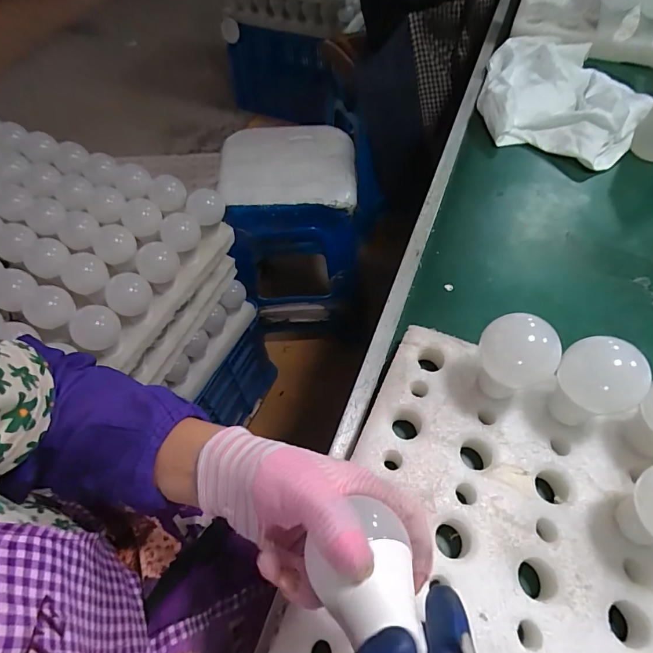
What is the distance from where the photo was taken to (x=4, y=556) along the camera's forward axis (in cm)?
20.9

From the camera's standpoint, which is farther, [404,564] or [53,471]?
[53,471]

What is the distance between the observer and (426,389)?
37.9 cm

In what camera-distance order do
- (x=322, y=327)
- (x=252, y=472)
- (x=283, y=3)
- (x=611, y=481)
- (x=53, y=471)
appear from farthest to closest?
(x=283, y=3), (x=322, y=327), (x=611, y=481), (x=53, y=471), (x=252, y=472)

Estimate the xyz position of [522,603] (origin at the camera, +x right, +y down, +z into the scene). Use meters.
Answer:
(0.137, 0.193, 0.289)

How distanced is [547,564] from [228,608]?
28.1 centimetres

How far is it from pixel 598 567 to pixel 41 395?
413 millimetres

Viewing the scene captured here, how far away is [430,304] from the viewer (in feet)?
1.53

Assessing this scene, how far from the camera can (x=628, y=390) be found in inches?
12.01

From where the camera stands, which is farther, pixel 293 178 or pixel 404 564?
pixel 293 178

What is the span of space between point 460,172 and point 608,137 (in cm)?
20.9

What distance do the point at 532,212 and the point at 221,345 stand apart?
2.050 ft

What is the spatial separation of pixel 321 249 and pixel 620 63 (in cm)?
64.1

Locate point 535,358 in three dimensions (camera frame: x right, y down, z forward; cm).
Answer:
(16.2, 2.4, 32.1)

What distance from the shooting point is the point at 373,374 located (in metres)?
0.42

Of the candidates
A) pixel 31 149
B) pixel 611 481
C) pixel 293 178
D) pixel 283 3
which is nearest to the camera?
pixel 611 481

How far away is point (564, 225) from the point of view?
1.749 feet

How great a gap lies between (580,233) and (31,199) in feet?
2.60

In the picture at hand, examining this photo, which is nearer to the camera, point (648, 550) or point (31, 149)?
point (648, 550)

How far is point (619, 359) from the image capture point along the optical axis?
0.31 m

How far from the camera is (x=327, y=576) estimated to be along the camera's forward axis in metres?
0.20

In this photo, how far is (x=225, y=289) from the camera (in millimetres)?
817

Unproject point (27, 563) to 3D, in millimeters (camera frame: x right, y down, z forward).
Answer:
(-157, 125, 217)
